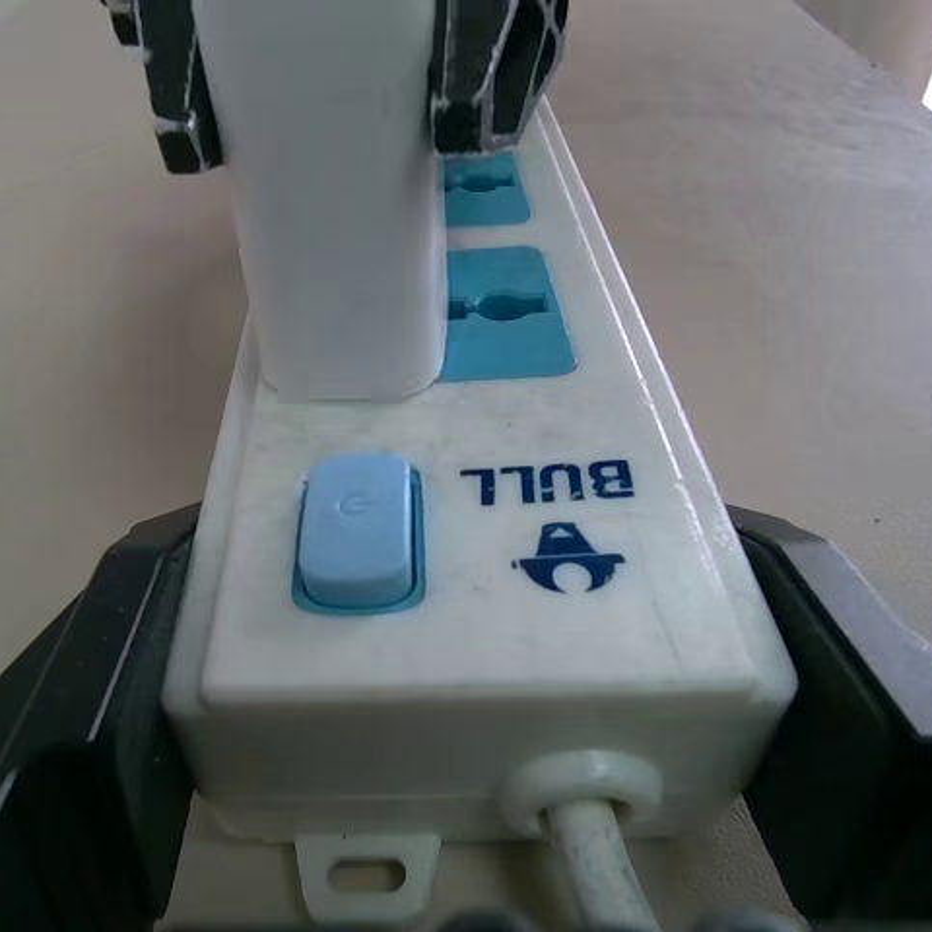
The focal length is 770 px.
Input: Wider than 0.98 in? I mean the switch.
(A) No (B) Yes
Output: (A) No
Input: How far into the scene is the switch, counting from the camera?
(A) 2.9 in (B) 5.3 in (C) 9.7 in
Output: (A) 2.9 in
